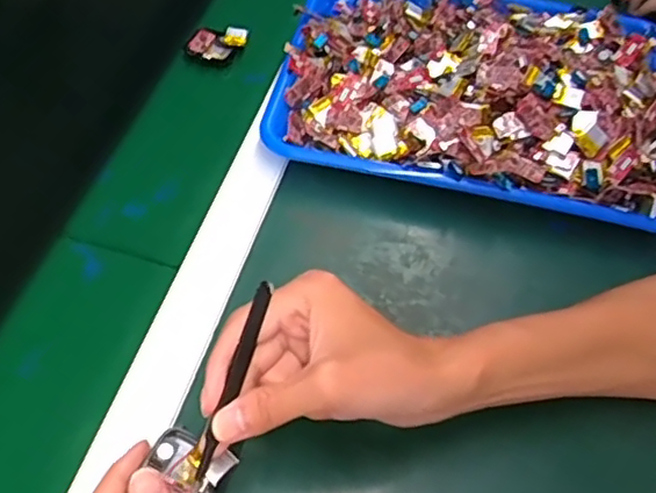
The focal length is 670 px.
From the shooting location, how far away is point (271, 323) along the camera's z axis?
0.358 m

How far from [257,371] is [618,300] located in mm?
218

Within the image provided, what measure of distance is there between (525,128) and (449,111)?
2.26 inches

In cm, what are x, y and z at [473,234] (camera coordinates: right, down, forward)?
(10.8, -0.9, 50.0)

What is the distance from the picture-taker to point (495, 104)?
20.24 inches

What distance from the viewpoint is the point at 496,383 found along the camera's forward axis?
368 millimetres

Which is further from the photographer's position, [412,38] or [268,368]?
[412,38]

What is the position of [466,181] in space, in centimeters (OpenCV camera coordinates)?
(10.2, -4.7, 49.5)

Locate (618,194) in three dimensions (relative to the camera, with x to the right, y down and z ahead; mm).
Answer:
(212, -38, 491)

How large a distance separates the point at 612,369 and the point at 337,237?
0.682 feet

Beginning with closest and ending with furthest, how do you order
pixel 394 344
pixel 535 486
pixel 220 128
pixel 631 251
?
pixel 394 344
pixel 535 486
pixel 631 251
pixel 220 128

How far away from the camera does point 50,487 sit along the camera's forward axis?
39.9 centimetres

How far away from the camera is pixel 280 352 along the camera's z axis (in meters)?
0.374

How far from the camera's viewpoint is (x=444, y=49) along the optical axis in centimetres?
57.9

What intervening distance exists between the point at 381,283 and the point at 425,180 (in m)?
0.085

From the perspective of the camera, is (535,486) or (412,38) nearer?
(535,486)

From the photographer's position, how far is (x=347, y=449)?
0.411 meters

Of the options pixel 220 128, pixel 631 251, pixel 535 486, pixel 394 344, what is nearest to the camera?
pixel 394 344

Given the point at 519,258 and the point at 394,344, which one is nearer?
the point at 394,344

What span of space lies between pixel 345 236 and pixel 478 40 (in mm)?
202

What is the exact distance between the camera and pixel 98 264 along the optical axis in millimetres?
478

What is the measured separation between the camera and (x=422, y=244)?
1.633ft

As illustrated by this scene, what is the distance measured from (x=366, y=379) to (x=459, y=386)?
0.170ft
